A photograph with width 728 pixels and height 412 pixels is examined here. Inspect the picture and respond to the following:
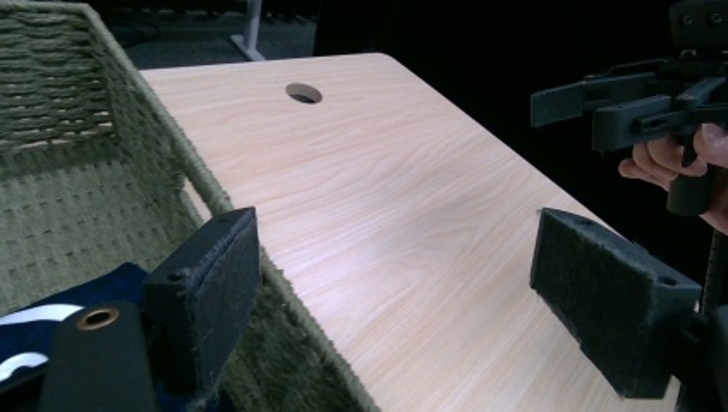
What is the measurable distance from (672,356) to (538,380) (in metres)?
0.283

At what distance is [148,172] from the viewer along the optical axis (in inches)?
10.69

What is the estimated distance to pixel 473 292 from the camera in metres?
0.350

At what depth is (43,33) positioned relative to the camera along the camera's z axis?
9.93 inches

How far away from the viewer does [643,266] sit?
0.222 feet

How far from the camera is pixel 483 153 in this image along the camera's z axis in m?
0.541

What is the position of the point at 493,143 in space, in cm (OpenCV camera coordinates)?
(19.9, -9.7, 57.4)

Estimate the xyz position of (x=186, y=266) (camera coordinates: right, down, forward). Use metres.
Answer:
(-0.032, 0.011, 0.067)

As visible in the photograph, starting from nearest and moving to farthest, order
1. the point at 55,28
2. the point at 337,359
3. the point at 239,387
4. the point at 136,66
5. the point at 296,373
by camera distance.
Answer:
the point at 337,359 → the point at 296,373 → the point at 239,387 → the point at 55,28 → the point at 136,66

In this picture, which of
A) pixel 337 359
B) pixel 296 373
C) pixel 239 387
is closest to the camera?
pixel 337 359

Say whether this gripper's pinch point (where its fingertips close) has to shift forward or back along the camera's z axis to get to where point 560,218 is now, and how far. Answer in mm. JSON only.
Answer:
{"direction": "back", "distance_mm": 25}

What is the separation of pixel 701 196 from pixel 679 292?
277 mm

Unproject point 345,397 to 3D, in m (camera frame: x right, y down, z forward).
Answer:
(-0.007, 0.072, 0.139)

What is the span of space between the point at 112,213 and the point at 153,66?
161.3cm

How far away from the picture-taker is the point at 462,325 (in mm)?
321

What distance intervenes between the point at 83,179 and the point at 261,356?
215 mm

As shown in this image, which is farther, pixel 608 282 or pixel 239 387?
pixel 239 387

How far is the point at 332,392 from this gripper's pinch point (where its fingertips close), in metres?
0.077

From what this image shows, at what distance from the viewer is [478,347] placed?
310 mm

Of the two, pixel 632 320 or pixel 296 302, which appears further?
pixel 296 302

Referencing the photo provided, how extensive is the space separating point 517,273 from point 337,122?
276mm

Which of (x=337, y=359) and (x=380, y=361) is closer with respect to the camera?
(x=337, y=359)

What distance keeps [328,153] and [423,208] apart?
0.123m

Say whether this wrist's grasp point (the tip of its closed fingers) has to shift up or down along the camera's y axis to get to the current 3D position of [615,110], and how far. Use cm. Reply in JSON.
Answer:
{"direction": "up", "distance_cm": 5.9}

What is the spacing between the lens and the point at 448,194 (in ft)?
1.457

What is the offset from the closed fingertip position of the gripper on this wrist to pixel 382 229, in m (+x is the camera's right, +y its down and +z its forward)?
(0.008, 0.015, 0.256)

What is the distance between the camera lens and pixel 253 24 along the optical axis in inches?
68.81
